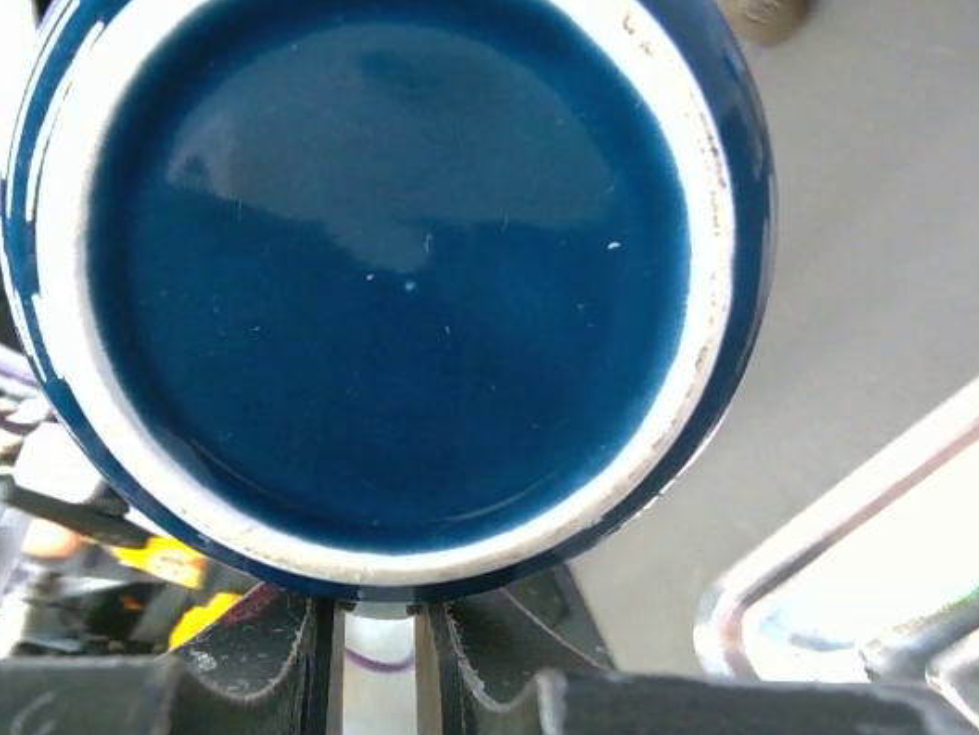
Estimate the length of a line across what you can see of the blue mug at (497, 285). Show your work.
Physical size ~ 7.7 cm
Edge pixels: (12, 285), (766, 285)
Apparent size = 766 - 12 = 754 px
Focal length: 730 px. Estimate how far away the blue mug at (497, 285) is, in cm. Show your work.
Depth = focal length * physical size / apparent size = 730 * 7.7 / 754 = 7.5 cm
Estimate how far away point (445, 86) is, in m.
0.067
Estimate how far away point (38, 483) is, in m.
0.534
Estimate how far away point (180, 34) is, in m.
0.064
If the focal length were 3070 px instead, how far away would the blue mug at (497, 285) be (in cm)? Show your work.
Depth = focal length * physical size / apparent size = 3070 * 7.7 / 754 = 31.4 cm
